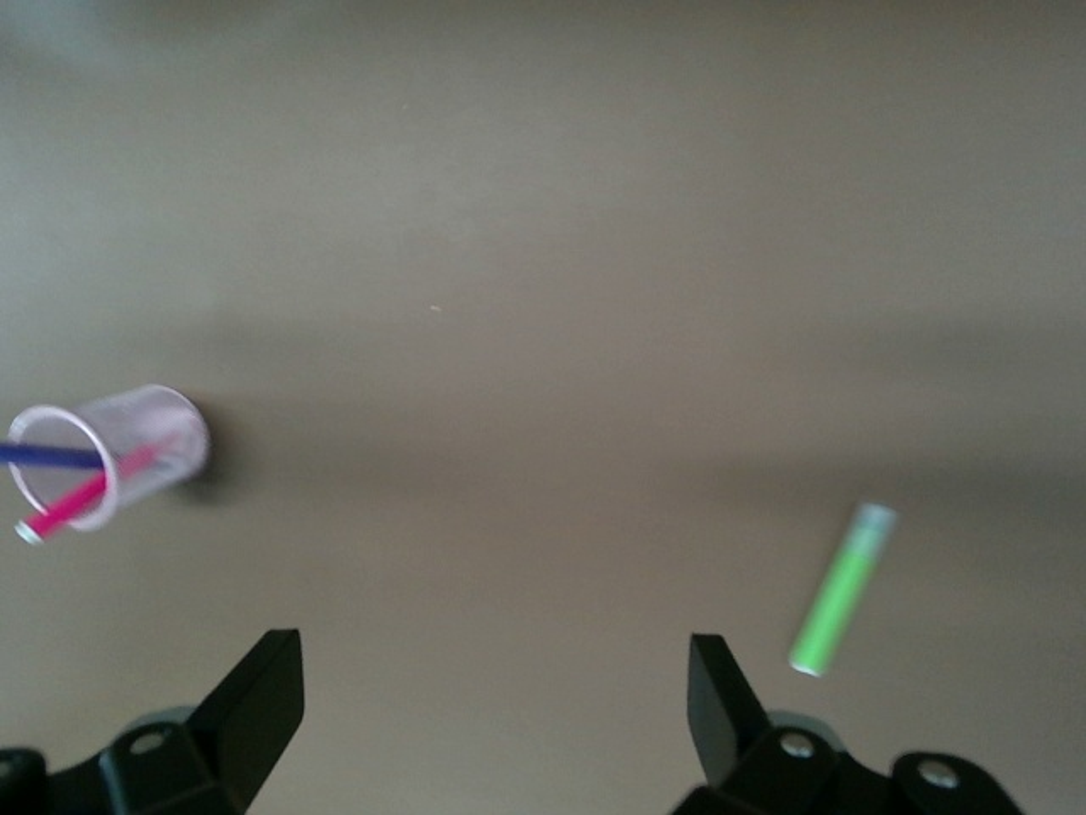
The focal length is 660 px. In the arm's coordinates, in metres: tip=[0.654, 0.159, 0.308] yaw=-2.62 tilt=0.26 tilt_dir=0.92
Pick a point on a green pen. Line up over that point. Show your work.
Green pen: at (842, 590)
Spot straight below the gripper: (632, 403)
Gap right in the picture ≈ 0.145 m
Gap up in the picture ≈ -0.124 m
Picture right, in the arm's axes = (cos(yaw), sin(yaw)) = (cos(-2.62), sin(-2.62)) = (-0.867, -0.498)
Picture up, in the arm's axes = (-sin(yaw), cos(yaw)) = (0.498, -0.867)
Move = gap right × picture right + gap up × picture up = 0.145 × (-0.867, -0.498) + (-0.124) × (0.498, -0.867) = (-0.187, 0.035) m
Goal = tip + move = (0.654, 0.159) + (-0.187, 0.035) = (0.467, 0.194) m
Distance to move = √((-0.187)² + 0.035²) = 0.190 m
Lined up before moving (within 0.02 m)? 0.190 ≥ 0.02, so no
